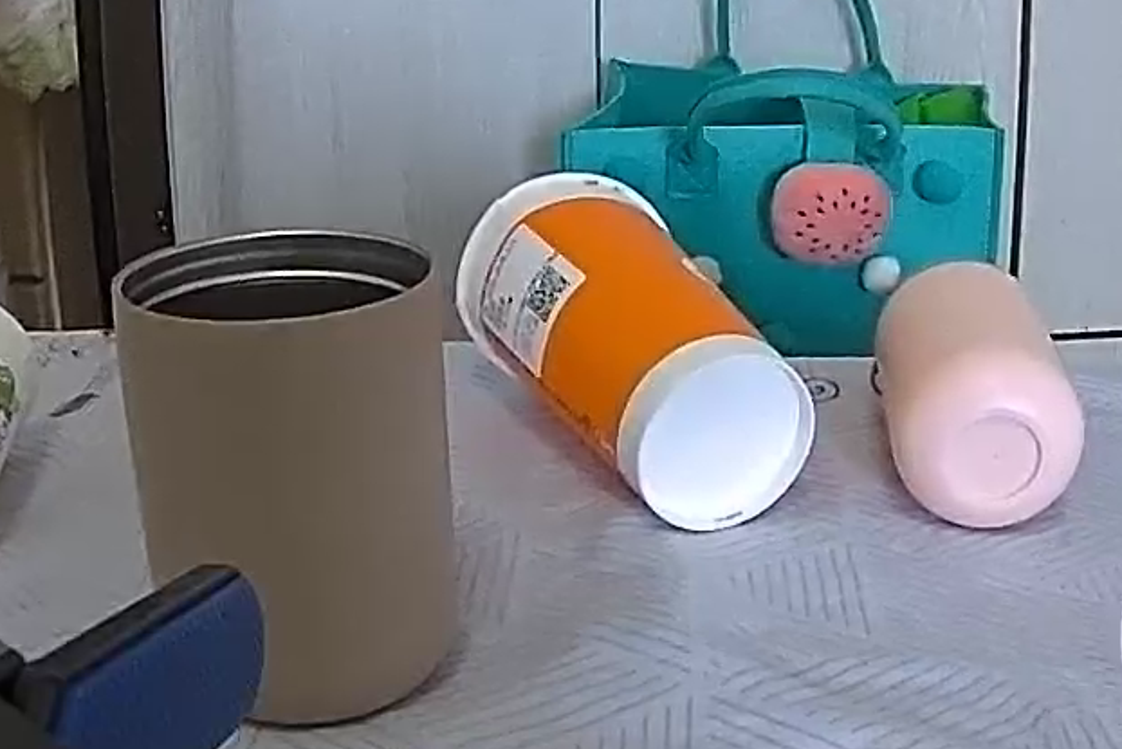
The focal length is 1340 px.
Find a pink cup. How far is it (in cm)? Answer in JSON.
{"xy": [974, 390], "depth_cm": 39.0}
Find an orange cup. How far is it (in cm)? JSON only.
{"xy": [626, 345], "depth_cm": 40.2}
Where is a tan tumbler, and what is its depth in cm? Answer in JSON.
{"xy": [287, 473], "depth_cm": 26.9}
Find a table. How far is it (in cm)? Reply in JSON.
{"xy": [855, 693], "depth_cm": 31.4}
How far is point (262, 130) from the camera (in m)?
1.033
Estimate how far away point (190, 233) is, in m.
1.046
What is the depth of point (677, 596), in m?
0.359
